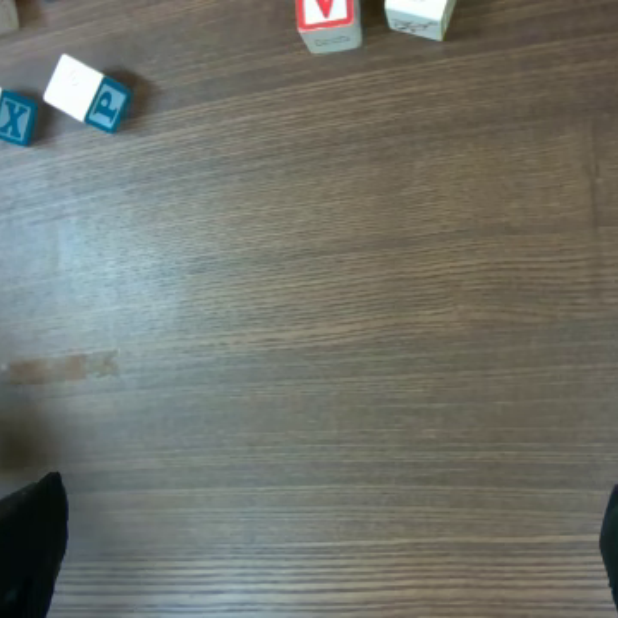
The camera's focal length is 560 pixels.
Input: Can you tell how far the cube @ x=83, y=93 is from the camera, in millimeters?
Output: about 318 millimetres
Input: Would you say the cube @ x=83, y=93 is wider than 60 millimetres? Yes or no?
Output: no
